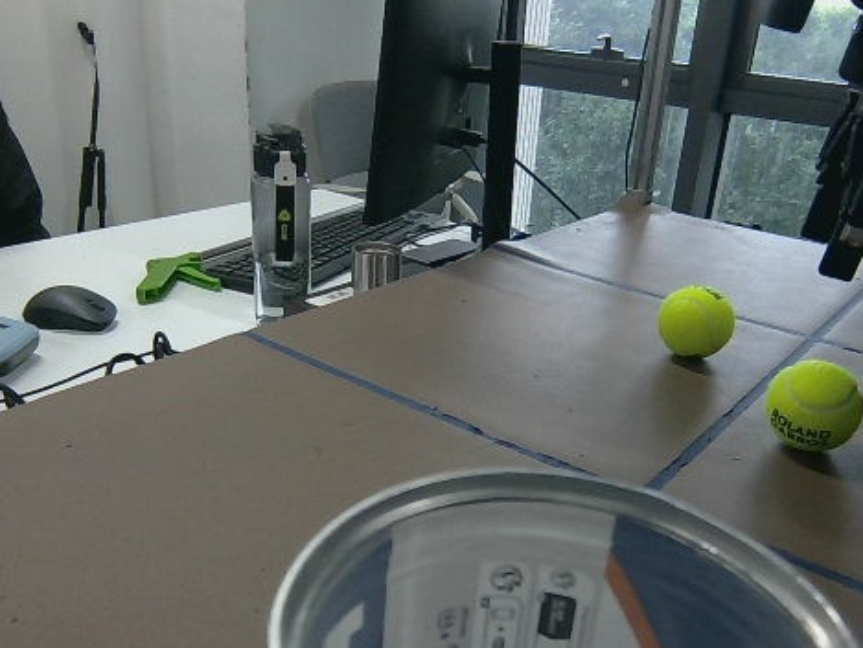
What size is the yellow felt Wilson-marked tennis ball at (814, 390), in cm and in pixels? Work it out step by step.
Real size ≈ 6.6 cm
Endpoints: (814, 359), (814, 450)
Apparent size = 450 - 359 = 91 px
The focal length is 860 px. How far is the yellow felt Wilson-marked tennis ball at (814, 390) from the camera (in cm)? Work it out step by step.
Distance from the camera = focal length × real size / apparent size = 860 × 6.6 / 91 = 62.4 cm
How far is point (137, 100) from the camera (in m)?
2.45
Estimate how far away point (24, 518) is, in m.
0.50
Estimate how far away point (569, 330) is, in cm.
83.4
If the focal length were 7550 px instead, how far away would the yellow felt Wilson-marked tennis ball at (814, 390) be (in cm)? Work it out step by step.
Distance from the camera = focal length × real size / apparent size = 7550 × 6.6 / 91 = 547.6 cm
